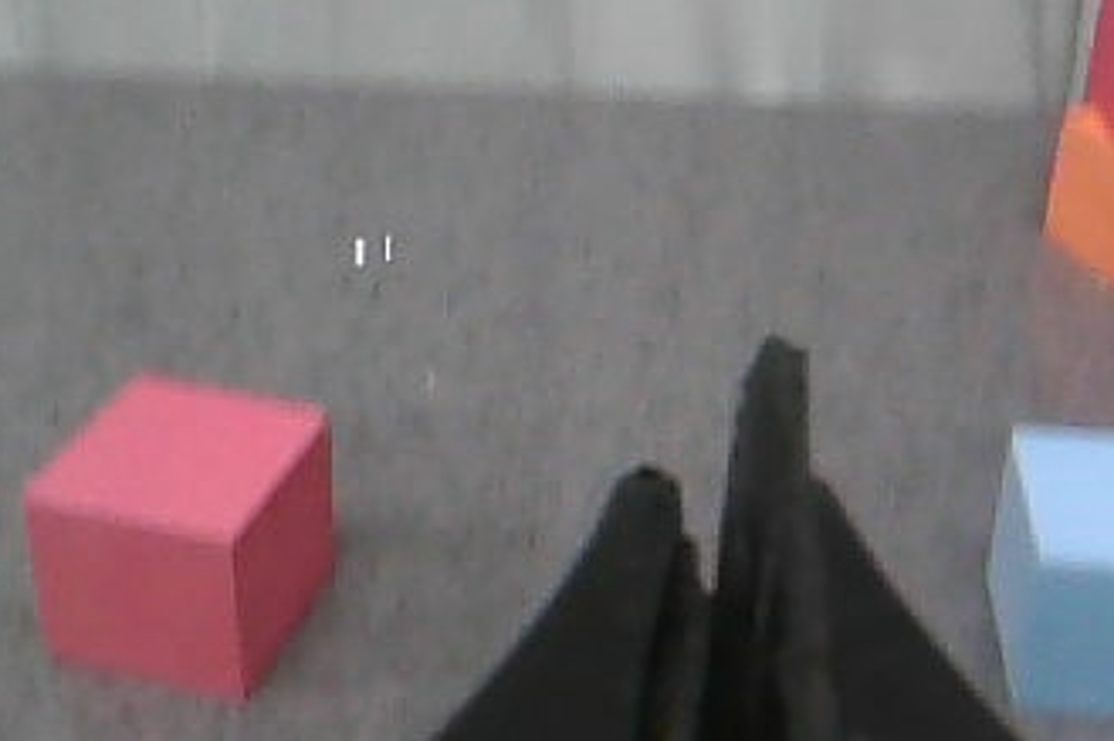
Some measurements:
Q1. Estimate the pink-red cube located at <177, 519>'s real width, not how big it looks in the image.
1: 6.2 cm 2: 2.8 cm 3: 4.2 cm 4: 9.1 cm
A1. 4

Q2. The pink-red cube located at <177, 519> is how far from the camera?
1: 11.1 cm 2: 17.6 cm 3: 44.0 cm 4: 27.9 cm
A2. 3

